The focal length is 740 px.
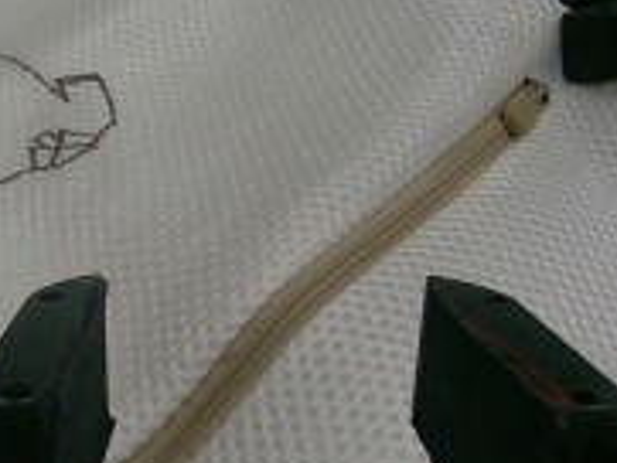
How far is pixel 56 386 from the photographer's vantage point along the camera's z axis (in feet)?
0.236

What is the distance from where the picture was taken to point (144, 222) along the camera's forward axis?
21.5 cm

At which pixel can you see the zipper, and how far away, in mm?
(359, 246), 204 mm

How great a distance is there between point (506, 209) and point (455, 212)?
1.7cm

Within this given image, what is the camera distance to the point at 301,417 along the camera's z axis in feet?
0.559

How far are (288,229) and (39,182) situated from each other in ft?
0.265

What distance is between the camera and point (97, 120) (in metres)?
0.247

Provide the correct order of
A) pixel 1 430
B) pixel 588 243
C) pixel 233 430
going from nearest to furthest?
pixel 1 430 → pixel 233 430 → pixel 588 243

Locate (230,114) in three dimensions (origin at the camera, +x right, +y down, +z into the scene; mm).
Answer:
(-27, -39, 251)

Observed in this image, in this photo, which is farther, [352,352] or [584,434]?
[352,352]

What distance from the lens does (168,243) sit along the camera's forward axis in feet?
0.678

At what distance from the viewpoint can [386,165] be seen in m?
0.222

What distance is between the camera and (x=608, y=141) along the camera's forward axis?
257 mm

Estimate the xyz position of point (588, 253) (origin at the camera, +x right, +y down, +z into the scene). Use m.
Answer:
(0.079, 0.007, 0.228)

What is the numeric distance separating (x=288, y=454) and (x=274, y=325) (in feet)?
0.108

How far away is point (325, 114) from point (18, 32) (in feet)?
0.403

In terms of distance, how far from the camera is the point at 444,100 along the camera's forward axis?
24.1 centimetres

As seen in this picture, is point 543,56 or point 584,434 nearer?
point 584,434
